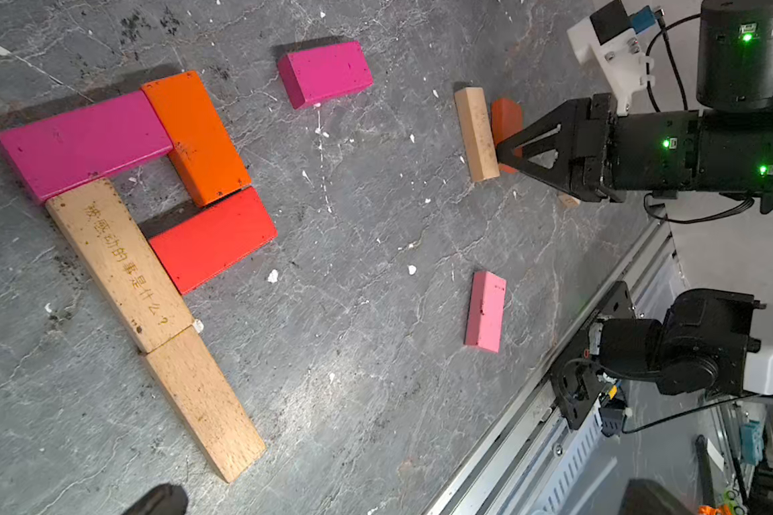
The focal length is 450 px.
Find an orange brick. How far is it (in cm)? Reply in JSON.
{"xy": [207, 162], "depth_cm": 22.9}
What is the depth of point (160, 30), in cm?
23.2
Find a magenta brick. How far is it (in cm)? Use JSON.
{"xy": [324, 72], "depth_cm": 28.2}
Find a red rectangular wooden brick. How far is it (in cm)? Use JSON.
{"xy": [212, 240], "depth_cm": 22.7}
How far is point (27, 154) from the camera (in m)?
0.181
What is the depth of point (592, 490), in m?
0.479
